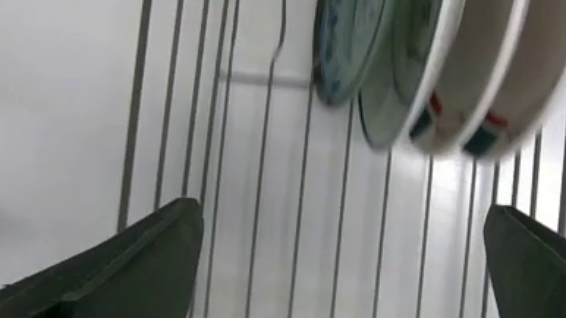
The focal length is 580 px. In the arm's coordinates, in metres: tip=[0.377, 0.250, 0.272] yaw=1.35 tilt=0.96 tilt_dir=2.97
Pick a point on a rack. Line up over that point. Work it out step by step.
Rack: pixel (343, 314)
Where the gripper would land: (369, 199)
Offset right in the image ≈ -0.019 m
Offset up in the image ≈ -0.084 m
Image right, in the arm's axes = (cos(yaw), sin(yaw)) = (cos(1.35), sin(1.35)) = (0.219, 0.976)
Image up, in the arm's axes = (-sin(yaw), cos(yaw)) = (-0.976, 0.219)
Move = offset right × image right + offset up × image up = -0.019 × (0.219, 0.976) + (-0.084) × (-0.976, 0.219) = (0.078, -0.037) m
Target = tip + move = (0.377, 0.250) + (0.078, -0.037) = (0.455, 0.213) m
Length of the move = √(0.078² + (-0.037)²) = 0.086 m
Lined up before the move (within 0.02 m)? 0.086 ≥ 0.02, so no
